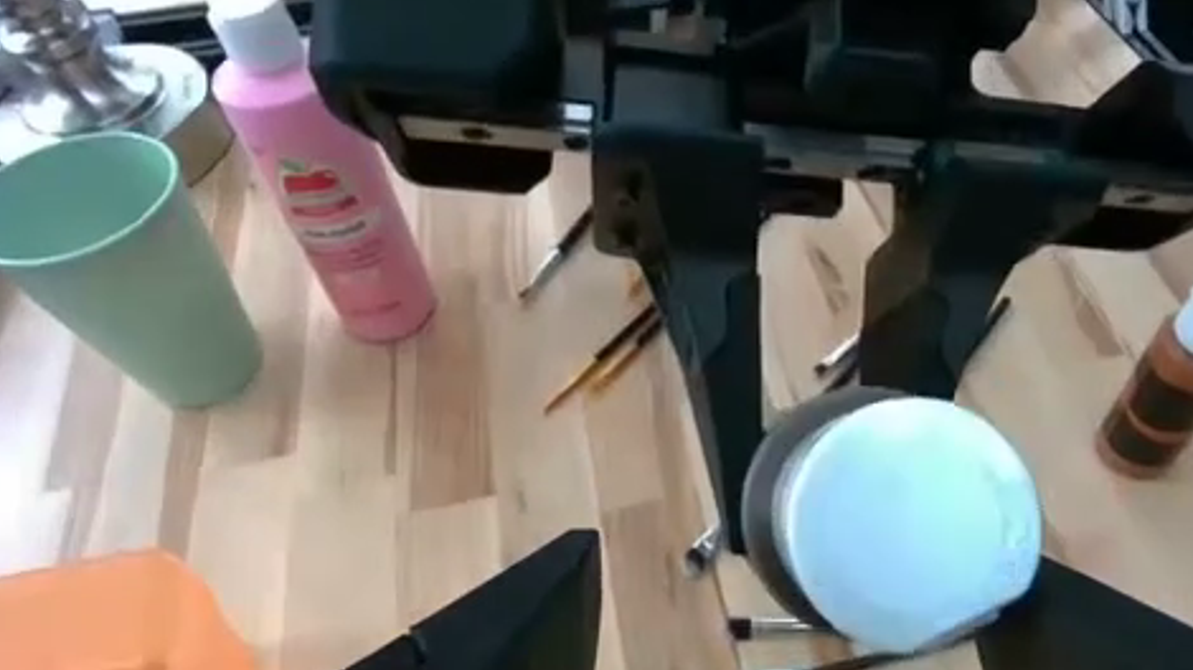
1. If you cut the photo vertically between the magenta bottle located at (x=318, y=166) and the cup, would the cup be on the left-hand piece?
yes
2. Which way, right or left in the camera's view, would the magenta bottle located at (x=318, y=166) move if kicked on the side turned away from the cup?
left
